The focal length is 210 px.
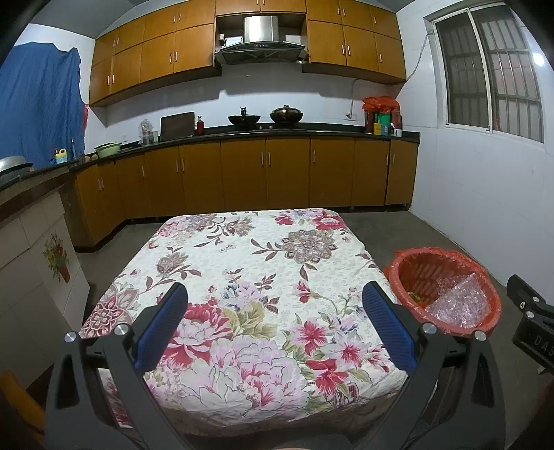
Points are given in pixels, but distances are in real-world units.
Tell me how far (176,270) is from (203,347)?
0.211 meters

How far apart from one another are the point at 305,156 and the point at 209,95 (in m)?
1.300

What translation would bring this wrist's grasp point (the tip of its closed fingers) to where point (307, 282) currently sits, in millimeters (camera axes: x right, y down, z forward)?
(56, 66, 232)

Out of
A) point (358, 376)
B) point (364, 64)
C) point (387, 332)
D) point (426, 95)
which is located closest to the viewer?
point (387, 332)

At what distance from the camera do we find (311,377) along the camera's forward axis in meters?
0.198

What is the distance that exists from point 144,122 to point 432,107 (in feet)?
9.580

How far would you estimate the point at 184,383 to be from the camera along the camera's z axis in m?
0.184

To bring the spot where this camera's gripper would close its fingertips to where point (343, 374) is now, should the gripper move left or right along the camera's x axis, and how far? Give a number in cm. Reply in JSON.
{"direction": "right", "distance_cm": 8.1}

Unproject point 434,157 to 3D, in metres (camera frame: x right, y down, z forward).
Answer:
(1.488, -0.643, 1.509)

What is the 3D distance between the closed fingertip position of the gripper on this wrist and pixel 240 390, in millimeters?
165

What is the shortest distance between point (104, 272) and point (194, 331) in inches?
56.78

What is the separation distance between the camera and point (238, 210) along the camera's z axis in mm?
1915

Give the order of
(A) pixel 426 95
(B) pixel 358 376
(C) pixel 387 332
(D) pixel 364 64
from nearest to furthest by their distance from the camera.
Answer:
(C) pixel 387 332, (B) pixel 358 376, (A) pixel 426 95, (D) pixel 364 64

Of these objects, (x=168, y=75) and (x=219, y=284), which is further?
(x=168, y=75)

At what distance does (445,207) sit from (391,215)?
1.961ft

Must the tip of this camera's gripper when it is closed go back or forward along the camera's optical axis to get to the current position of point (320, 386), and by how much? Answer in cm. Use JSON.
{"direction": "forward", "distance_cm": 5.6}

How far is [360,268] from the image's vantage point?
38.7 cm

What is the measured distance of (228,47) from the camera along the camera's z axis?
137.9 cm

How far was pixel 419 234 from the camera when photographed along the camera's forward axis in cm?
154.5

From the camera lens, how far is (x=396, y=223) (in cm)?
175.8

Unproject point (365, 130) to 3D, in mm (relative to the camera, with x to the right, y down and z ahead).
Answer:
(1023, -1086, 2089)

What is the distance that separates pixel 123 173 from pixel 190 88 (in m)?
1.178

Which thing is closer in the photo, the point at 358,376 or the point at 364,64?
the point at 358,376

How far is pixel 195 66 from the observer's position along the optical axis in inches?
58.39

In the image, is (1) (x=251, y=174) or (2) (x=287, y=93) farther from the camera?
(2) (x=287, y=93)

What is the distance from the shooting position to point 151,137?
1902 mm

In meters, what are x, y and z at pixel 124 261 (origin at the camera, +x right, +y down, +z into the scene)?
(-1.141, 0.269, 1.298)
